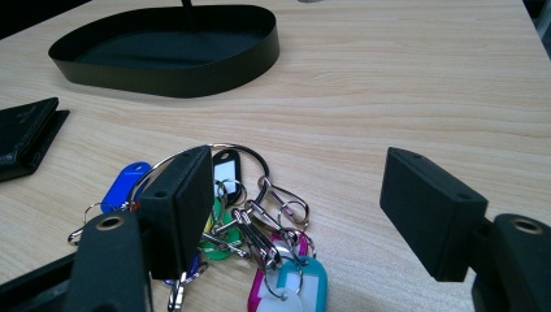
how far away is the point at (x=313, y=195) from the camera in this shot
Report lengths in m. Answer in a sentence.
Looking through the camera, the point at (x=313, y=195) is about 0.164 m away.
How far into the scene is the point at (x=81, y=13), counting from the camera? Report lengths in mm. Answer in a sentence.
The z-distance from the camera to the point at (x=81, y=13) is 535 mm.
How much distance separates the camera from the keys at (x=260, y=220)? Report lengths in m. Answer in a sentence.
The depth of the keys at (x=260, y=220) is 0.146 m.
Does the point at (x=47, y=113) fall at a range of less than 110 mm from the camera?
nope
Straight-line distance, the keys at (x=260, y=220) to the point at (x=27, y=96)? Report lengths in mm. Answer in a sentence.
From the keys at (x=260, y=220) to the point at (x=27, y=96) it is 333 mm.
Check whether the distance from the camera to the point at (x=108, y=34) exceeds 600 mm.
nope
